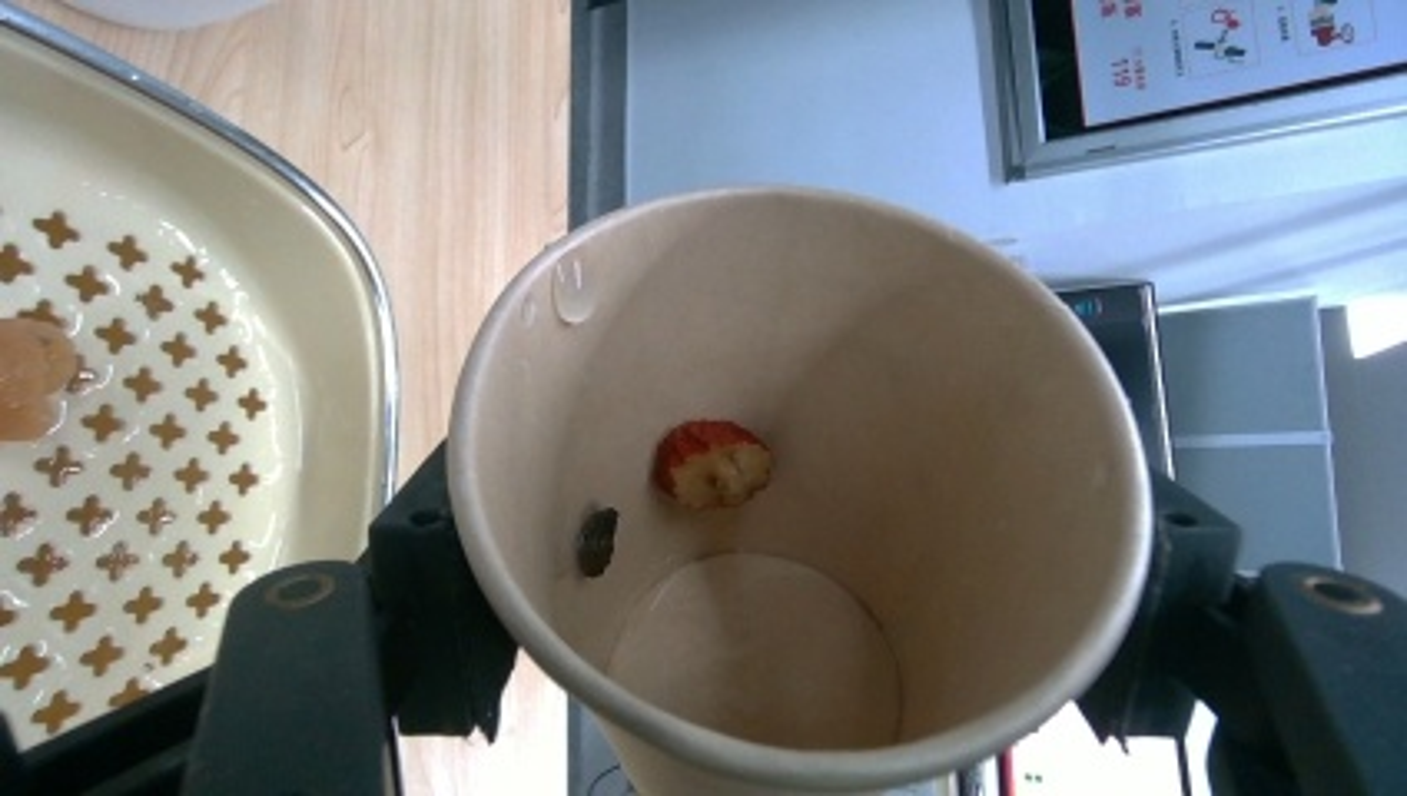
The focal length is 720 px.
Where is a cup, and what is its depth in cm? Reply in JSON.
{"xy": [824, 638], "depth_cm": 13.9}
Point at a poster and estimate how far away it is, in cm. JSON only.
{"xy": [1176, 54], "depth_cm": 123.0}
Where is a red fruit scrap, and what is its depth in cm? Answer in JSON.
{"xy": [711, 472], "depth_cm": 13.3}
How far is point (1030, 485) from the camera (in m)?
0.09
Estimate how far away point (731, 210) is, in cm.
9.5
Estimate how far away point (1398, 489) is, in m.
1.52
